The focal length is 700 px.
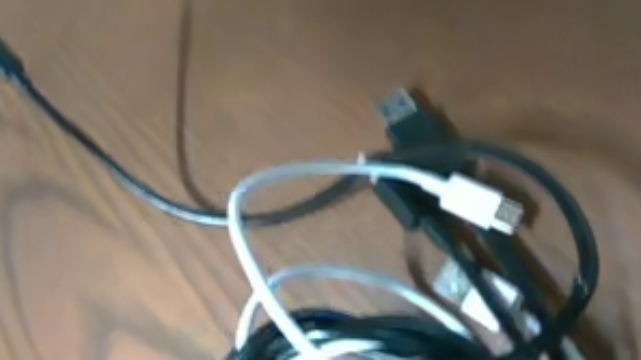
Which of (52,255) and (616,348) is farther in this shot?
(52,255)

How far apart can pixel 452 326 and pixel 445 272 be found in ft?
0.057

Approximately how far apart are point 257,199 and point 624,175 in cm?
13.4

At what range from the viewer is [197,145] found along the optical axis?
11.89 inches

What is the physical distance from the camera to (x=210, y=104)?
30.5 cm

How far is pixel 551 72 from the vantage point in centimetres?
22.2

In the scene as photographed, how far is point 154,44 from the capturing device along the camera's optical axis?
0.339m

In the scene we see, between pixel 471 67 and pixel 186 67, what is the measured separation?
13.9 cm

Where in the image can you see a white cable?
(247, 253)

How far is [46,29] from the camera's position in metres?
0.401

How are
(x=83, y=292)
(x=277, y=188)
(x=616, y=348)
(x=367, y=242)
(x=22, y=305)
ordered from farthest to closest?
(x=22, y=305), (x=83, y=292), (x=277, y=188), (x=367, y=242), (x=616, y=348)

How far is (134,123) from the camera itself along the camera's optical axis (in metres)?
0.330

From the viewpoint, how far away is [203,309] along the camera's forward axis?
0.898 ft

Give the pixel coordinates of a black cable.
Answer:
[85,139]

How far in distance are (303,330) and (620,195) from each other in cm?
10.1

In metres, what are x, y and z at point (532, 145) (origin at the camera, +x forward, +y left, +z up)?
(0.218, -0.065, 0.011)

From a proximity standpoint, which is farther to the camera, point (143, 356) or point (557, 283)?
point (143, 356)

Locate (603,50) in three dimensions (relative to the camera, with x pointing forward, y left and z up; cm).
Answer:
(21.4, -8.6, 3.9)

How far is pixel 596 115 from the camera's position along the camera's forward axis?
0.209m
